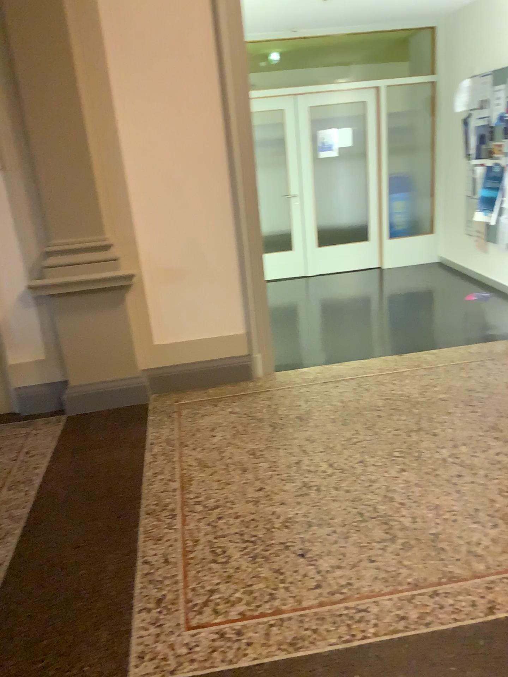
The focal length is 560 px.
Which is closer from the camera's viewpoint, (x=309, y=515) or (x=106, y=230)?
(x=309, y=515)

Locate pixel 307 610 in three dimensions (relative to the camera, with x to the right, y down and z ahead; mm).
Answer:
(188, 974, 1950)

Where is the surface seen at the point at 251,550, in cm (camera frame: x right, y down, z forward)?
(-1, 89, 227)

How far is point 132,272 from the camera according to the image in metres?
3.70

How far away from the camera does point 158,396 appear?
3828 mm

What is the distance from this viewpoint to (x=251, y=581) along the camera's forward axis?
82.8 inches

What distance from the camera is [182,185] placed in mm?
3586

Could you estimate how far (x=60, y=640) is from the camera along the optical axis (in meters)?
1.92

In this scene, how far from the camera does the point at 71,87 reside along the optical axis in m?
3.30

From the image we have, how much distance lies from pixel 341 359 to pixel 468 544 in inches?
85.1

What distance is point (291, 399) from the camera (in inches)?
142

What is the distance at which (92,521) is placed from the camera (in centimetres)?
256

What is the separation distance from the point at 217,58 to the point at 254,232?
3.57 ft

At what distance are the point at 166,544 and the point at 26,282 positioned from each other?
2.05 metres

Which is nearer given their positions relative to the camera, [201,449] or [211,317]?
[201,449]

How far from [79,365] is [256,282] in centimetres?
131

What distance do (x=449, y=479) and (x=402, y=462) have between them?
0.25m

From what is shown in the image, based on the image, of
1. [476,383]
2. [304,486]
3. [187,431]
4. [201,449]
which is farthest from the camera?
[476,383]

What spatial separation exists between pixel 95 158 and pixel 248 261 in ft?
3.83

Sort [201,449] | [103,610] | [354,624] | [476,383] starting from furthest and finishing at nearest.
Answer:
[476,383], [201,449], [103,610], [354,624]

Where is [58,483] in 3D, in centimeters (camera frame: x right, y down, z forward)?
(-100, 79, 289)

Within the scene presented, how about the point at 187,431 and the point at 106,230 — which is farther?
the point at 106,230

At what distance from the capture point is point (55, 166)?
11.1 ft
